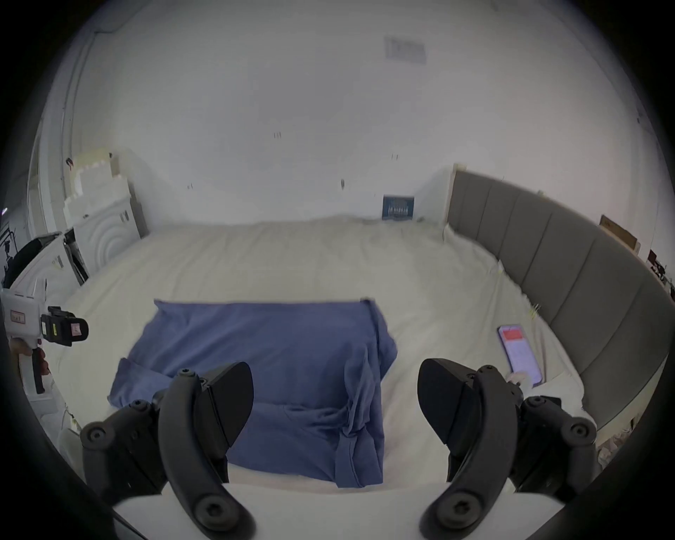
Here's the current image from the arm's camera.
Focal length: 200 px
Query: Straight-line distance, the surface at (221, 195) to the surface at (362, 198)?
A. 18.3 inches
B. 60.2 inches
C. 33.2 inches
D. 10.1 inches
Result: C
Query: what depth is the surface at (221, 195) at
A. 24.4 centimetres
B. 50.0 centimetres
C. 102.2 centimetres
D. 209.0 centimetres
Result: C
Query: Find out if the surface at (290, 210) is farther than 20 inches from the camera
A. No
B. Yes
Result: B
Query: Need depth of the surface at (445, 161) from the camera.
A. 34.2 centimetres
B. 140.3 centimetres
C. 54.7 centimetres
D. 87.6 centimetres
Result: D
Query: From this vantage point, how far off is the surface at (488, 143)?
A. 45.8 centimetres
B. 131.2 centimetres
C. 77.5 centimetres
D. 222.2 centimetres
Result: C
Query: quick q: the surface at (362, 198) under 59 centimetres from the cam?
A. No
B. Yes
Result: A
